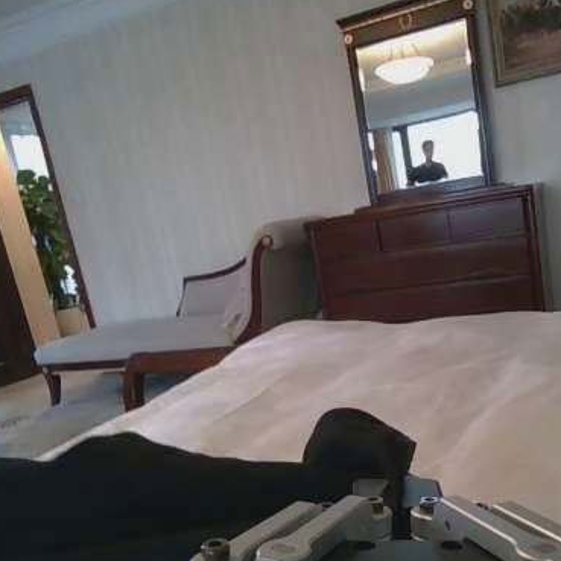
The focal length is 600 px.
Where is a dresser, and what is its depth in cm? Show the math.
Position in the image: (459, 253)
Edge pixels: (317, 266), (541, 246)
Span in pixels = √((541 − 317)² + (266 − 246)²) = 225 px
Real span ≈ 112.5 cm
Depth = focal length × real span ÷ span in pixels = 600 × 112.5 ÷ 225 = 300.0 cm
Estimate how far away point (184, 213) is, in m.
3.866
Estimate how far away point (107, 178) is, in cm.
400.9
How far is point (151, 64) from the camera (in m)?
3.645
